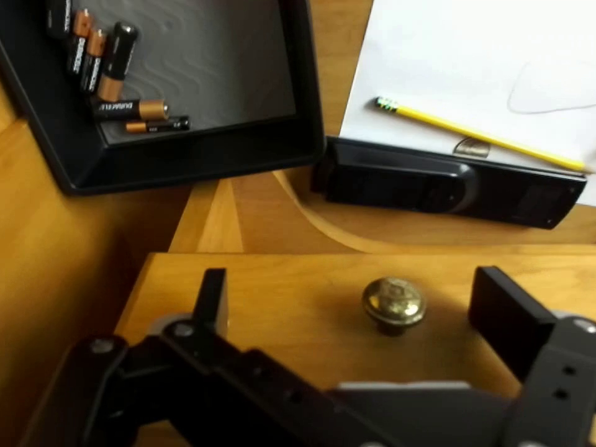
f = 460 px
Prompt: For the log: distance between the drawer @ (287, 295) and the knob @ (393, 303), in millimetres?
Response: 42 mm.

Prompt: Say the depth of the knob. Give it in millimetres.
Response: 159 mm.

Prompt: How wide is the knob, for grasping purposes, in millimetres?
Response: 22 mm.

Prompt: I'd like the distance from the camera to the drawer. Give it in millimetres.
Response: 180 mm.

